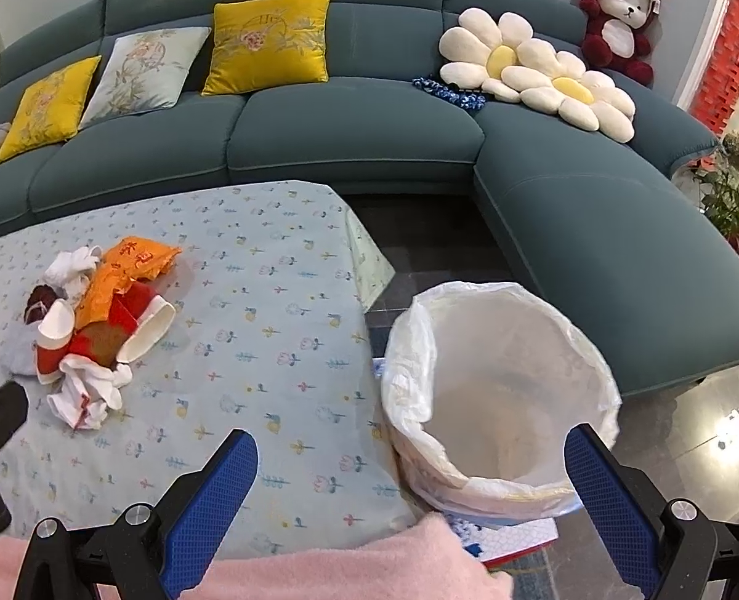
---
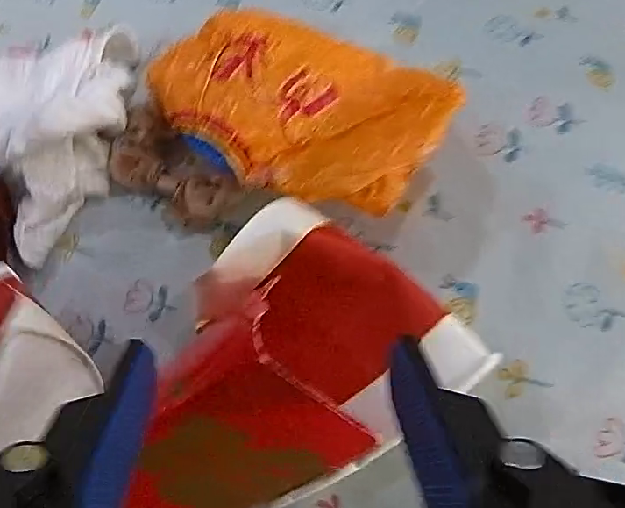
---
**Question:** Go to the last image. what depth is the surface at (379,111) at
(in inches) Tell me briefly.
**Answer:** The depth is 8 in.

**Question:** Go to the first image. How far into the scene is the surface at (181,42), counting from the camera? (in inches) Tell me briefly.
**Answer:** About 39 in from the camera.

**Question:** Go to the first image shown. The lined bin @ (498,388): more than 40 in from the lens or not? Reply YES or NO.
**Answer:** NO

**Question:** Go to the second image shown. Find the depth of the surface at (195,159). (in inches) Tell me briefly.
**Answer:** Approximately 9 in.

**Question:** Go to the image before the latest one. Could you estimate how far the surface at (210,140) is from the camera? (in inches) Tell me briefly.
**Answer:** Maybe 35 in.

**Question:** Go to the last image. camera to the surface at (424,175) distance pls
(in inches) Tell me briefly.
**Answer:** I'd say 9 in.

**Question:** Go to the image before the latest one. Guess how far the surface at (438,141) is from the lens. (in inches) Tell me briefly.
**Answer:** 38 in.

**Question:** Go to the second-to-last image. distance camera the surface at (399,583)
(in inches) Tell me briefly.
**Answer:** 8 in from the camera.

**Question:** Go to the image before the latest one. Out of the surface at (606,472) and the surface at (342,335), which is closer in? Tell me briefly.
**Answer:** the surface at (606,472)

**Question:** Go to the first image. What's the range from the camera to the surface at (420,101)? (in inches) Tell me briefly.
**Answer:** I'd say 41 in.

